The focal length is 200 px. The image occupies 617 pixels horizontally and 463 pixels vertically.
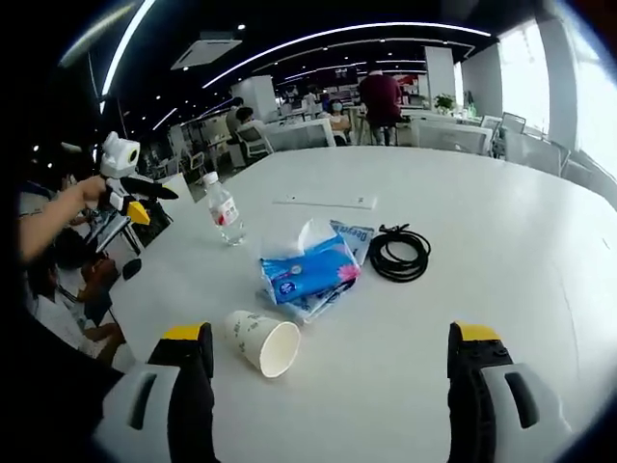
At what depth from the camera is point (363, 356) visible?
0.230 metres

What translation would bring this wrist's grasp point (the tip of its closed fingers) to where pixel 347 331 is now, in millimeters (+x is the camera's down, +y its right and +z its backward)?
(79, 21, -137)

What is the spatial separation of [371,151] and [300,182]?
0.426 m

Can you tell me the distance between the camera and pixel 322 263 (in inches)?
12.03

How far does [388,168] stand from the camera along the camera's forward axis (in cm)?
70.3

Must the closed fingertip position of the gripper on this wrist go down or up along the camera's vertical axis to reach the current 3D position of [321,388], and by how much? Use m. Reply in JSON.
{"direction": "down", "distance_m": 0.134}

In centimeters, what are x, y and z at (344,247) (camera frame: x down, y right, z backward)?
(1.8, 3.1, -31.6)

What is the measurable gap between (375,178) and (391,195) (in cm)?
12.8

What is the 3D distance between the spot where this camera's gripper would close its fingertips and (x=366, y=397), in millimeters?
154

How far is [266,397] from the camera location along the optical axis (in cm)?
19.6

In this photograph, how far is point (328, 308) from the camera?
30.1 centimetres

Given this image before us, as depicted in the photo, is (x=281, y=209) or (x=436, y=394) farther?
(x=281, y=209)

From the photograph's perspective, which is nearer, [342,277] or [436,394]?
[436,394]

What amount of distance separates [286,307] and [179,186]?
2.217 metres

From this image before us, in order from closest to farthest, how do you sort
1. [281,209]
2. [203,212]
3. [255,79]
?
[281,209], [203,212], [255,79]

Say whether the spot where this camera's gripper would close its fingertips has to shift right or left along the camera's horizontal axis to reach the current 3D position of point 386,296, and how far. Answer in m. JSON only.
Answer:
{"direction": "right", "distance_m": 0.084}

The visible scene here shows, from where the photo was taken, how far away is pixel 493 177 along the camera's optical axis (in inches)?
22.09

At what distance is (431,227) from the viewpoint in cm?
40.6

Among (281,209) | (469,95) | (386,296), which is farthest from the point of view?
(469,95)

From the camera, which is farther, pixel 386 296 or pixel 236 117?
pixel 236 117

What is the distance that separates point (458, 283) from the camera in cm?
28.3

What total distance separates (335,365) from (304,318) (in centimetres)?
7.7

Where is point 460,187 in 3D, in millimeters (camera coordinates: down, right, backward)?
(-150, 423, -524)

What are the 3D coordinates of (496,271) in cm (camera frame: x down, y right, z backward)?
(6.6, 31.5, -27.4)

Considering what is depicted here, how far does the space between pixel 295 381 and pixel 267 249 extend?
19.1cm

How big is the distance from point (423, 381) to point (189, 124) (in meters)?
5.964

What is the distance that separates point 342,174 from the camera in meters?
0.711
